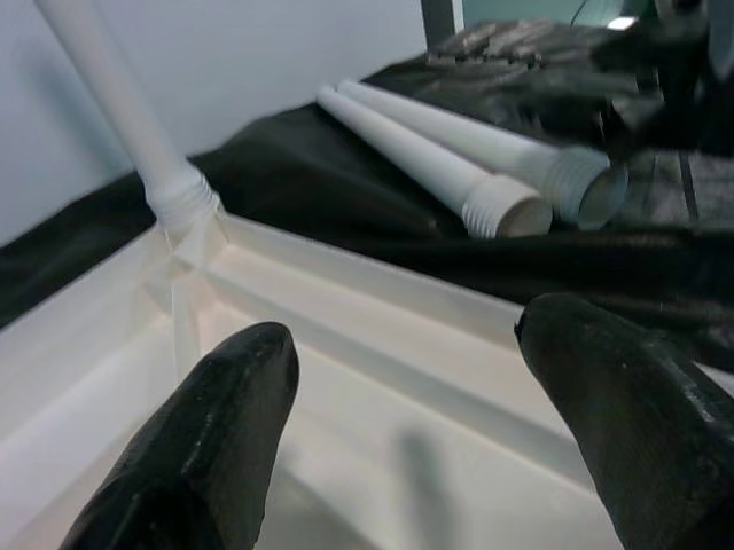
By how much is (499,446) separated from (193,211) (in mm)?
240

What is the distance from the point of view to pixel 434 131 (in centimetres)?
39.4

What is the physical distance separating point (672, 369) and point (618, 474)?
0.02 m

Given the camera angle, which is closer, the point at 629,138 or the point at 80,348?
the point at 80,348

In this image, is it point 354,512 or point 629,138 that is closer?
point 354,512

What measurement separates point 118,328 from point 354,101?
1.087 ft

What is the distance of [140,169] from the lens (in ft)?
1.01

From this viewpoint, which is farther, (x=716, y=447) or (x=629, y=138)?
(x=629, y=138)

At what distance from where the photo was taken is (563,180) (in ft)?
0.94

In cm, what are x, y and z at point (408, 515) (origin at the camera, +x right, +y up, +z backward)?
(1.4, -9.8, -18.8)

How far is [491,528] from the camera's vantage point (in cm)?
18.1

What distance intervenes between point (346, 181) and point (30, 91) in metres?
0.31

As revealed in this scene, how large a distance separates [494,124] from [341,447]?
1.072ft

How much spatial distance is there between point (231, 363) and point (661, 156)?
0.36 m

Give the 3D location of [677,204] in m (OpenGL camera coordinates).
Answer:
(0.190, 0.043, -0.294)

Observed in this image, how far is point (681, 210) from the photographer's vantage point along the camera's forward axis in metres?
0.29

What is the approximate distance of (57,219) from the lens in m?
0.44

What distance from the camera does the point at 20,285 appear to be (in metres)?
0.37

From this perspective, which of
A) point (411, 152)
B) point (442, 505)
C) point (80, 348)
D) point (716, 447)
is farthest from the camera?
point (411, 152)

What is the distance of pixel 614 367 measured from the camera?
7.3 centimetres

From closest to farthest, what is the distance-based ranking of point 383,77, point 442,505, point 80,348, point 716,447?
point 716,447 < point 442,505 < point 80,348 < point 383,77

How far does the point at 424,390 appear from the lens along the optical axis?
227 millimetres

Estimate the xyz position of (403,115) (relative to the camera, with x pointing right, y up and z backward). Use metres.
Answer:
(0.026, 0.146, -0.431)
